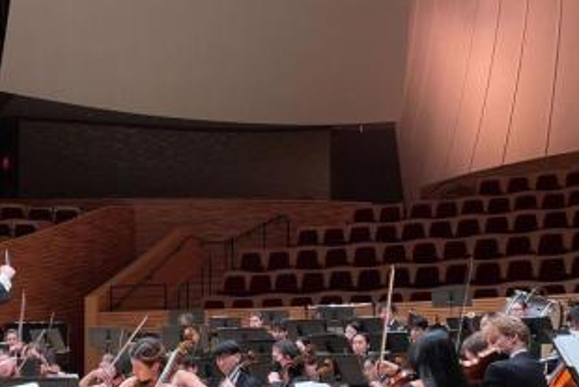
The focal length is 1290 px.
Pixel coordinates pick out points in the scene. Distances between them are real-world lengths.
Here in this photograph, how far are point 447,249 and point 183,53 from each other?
5517 millimetres

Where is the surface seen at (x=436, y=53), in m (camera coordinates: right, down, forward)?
(2.21, -2.12, 19.87)

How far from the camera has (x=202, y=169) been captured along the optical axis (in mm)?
21260

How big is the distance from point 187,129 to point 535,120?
5.71m

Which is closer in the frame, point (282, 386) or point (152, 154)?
point (282, 386)

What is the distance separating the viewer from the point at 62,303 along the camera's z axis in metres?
17.2

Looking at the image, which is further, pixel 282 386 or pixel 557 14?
pixel 557 14

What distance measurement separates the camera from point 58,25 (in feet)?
58.7

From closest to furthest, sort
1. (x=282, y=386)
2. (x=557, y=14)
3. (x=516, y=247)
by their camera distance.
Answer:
(x=282, y=386) < (x=516, y=247) < (x=557, y=14)

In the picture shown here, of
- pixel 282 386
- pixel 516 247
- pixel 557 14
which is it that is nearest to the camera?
pixel 282 386

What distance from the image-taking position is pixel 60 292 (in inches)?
680

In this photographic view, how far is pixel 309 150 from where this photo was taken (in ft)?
70.0

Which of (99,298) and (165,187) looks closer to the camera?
(99,298)

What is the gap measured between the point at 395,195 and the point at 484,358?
1688cm

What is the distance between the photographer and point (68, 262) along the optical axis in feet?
57.4

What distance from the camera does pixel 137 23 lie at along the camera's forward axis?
18533 millimetres

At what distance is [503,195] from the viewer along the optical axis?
16948 mm

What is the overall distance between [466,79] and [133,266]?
5877 millimetres

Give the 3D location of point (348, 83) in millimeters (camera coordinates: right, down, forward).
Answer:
(897, -1692, 20044)

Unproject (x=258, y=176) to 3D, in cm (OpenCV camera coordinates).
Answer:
(-51, -27, 2128)

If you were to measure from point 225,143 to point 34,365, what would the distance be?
1203 cm

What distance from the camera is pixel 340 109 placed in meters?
20.2

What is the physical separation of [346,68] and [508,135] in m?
2.68
